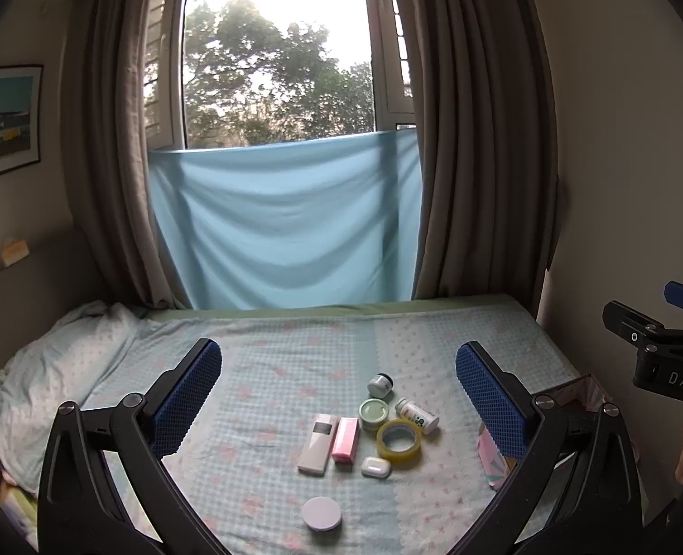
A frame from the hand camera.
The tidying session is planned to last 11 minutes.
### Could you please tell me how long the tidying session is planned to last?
11 minutes.

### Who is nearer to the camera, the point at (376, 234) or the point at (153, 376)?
point at (153, 376)

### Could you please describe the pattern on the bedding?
The bedding has a pale checked pattern with pink floral prints.

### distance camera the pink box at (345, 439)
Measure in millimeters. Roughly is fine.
519

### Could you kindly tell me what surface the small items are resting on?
They are resting on a bed in front of a window.

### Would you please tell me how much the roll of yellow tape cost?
I'm sorry, but I can't tell the price of the tape from the photo.

